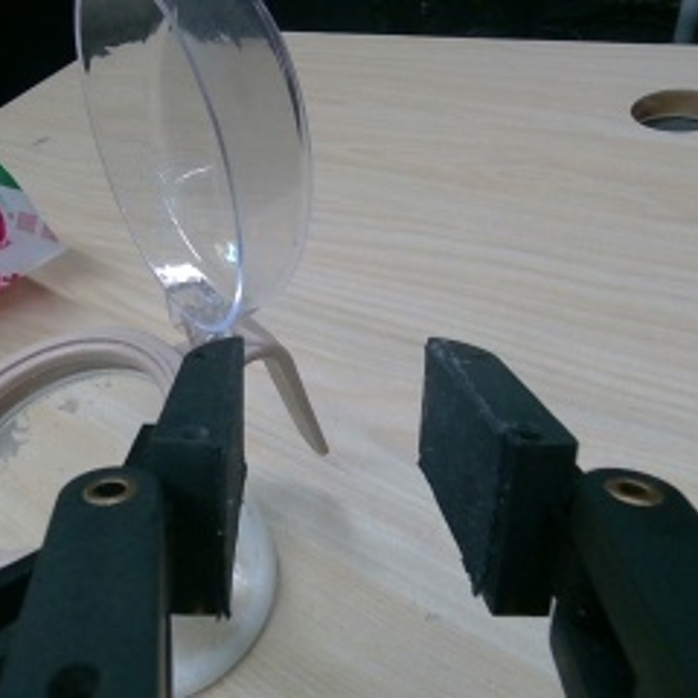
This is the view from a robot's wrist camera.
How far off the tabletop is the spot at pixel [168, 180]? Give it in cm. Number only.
12.6
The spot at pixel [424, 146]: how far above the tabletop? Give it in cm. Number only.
0.0
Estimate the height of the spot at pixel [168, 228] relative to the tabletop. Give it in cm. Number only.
11.6
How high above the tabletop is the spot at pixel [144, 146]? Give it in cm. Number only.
13.4
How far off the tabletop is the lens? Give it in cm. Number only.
20.7
